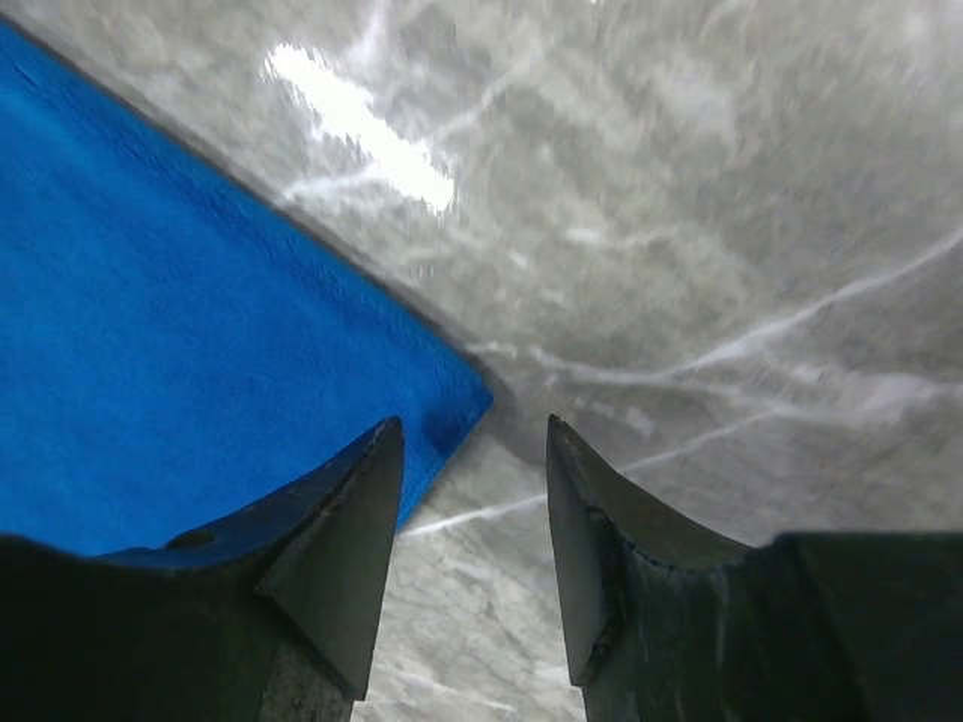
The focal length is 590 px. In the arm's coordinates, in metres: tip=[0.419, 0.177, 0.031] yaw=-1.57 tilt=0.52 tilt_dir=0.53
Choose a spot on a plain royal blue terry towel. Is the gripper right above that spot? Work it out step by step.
Plain royal blue terry towel: pixel (196, 354)
Going straight down, the gripper lands at: (489, 404)
Error right in the image: about -0.092 m
Error up in the image: about 0.007 m
Image right, in the arm's axes = (cos(yaw), sin(yaw)) = (cos(-1.57), sin(-1.57)) = (0.001, -1.000)
Image up, in the arm's axes = (-sin(yaw), cos(yaw)) = (1.000, 0.001)
Move = error right * image right + error up * image up = -0.092 * (0.001, -1.000) + 0.007 * (1.000, 0.001) = (0.007, 0.092) m
New position = tip + move = (0.419, 0.177) + (0.007, 0.092) = (0.426, 0.269) m
Distance to move = sqrt(0.007^2 + 0.092^2) = 0.092 m
Lined up (within 0.02 m)? 0.092 >= 0.02, so no
